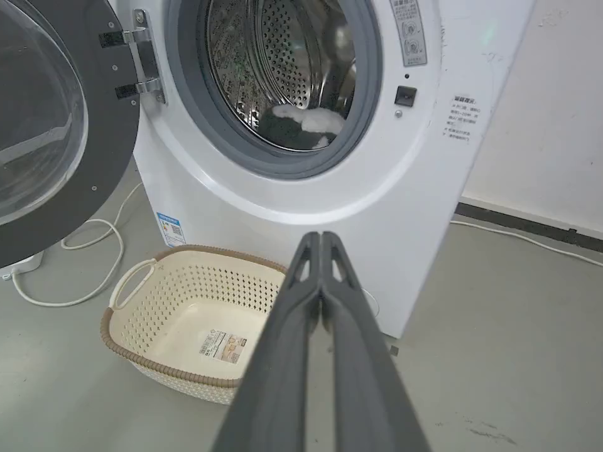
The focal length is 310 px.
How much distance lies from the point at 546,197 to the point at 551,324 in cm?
36.2

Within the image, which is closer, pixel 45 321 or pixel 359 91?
pixel 359 91

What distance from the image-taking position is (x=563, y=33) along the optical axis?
62.3 cm

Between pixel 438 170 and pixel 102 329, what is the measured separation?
543 mm

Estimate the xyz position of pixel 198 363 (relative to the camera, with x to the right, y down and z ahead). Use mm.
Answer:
(-197, 261, 591)

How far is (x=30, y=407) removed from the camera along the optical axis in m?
0.533

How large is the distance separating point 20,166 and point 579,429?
96.8 centimetres

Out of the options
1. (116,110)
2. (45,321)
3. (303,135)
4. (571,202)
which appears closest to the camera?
(116,110)

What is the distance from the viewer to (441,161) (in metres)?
0.366

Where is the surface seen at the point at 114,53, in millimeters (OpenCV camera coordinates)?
(-276, -253, 449)

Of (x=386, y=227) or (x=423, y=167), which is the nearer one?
(x=423, y=167)

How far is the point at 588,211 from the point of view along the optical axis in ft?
2.589

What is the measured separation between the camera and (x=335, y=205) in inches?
19.63

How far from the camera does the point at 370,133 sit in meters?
0.408

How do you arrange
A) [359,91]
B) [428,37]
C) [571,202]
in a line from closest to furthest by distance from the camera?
[428,37]
[359,91]
[571,202]

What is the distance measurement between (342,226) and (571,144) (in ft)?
2.251

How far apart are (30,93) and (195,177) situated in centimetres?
26.4

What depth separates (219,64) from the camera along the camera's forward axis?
0.553 meters

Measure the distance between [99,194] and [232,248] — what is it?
0.264 meters

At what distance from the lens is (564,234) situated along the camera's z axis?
84.3cm

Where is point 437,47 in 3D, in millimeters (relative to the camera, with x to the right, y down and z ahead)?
(143, -189, 314)

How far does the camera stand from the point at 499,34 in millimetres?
275
